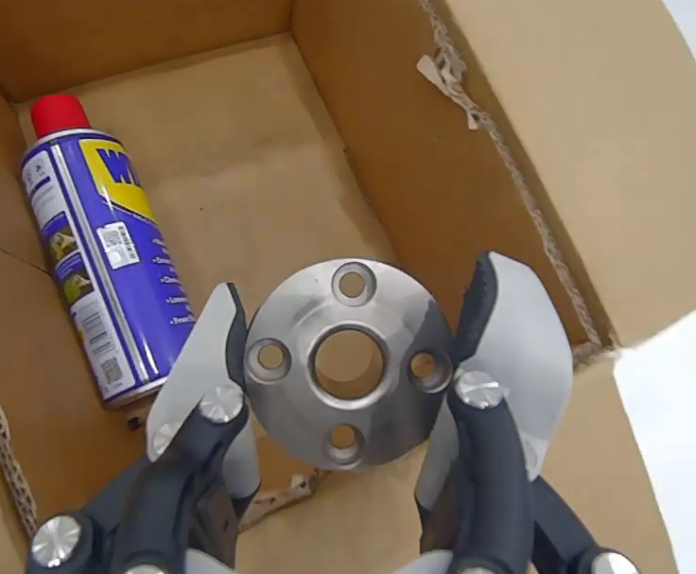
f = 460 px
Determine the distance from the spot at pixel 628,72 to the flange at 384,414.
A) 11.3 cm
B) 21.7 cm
B)
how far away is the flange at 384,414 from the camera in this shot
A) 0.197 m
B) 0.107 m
B)
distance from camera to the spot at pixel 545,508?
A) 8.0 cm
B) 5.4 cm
A)
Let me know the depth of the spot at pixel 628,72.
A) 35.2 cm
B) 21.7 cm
B)
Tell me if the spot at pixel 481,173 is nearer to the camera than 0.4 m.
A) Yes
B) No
A)
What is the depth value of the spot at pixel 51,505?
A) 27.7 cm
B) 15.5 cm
B)
